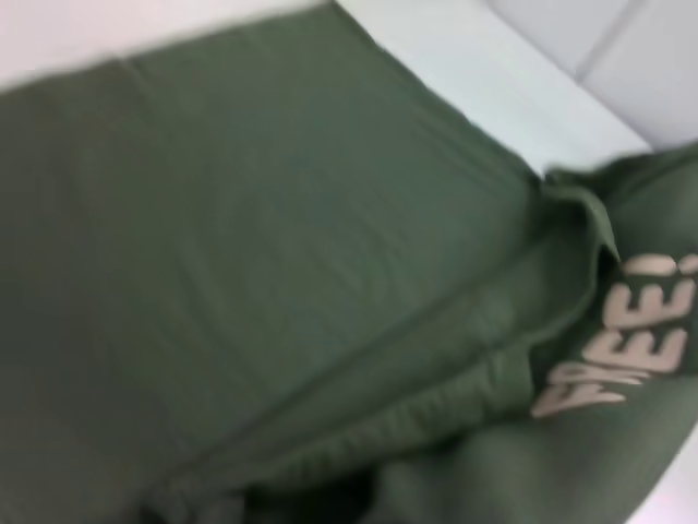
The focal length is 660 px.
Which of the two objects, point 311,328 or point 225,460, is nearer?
point 225,460

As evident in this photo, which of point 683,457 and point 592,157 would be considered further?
point 592,157

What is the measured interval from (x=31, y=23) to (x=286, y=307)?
0.806 feet

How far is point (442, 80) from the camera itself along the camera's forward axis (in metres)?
0.652

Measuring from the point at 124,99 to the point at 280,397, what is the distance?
0.216 m

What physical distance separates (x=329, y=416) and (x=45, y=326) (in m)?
0.138

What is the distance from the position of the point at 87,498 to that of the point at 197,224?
0.556 feet

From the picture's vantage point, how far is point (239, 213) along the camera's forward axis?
15.64 inches

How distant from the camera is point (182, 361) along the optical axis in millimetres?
314

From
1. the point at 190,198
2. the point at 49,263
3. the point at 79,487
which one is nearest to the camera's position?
the point at 79,487

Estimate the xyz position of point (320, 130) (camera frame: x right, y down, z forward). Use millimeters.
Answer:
(-16, -100, 493)

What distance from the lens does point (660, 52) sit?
776 millimetres

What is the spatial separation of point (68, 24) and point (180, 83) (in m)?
0.078

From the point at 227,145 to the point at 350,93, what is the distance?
0.154 metres

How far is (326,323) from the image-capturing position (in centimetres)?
37.1

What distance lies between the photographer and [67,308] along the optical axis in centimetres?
30.5

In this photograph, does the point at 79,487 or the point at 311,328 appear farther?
the point at 311,328

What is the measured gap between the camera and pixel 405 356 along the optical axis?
381 millimetres

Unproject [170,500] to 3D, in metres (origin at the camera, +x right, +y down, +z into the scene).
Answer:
(-0.067, 0.092, 0.263)

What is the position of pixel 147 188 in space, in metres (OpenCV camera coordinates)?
(-0.109, -0.044, 0.376)

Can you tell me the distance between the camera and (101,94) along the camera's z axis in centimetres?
40.8

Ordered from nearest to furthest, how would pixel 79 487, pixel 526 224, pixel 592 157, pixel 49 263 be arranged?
pixel 79 487 → pixel 49 263 → pixel 526 224 → pixel 592 157

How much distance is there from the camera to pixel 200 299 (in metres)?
0.342
